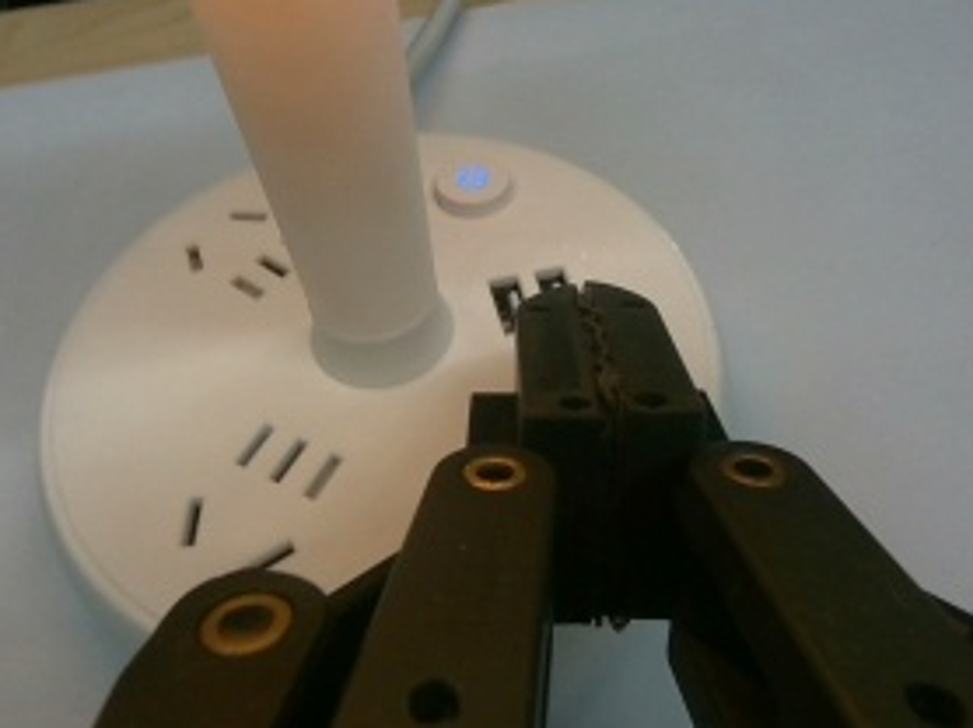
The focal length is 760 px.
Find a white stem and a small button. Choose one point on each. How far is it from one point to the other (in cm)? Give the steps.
White stem: pixel (323, 131), depth ≈ 9.0 cm
Small button: pixel (470, 183), depth ≈ 15.3 cm
Difference across the image ≈ 1.5 cm
Depth difference = 15.3 − 9.0 = 6.3 cm
Straight-line distance = √(difference across the image² + depth difference²) = √(1.5² + 6.3²) = 6.5 cm
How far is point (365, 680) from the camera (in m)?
0.05
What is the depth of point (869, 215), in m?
0.19
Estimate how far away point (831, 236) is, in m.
0.18
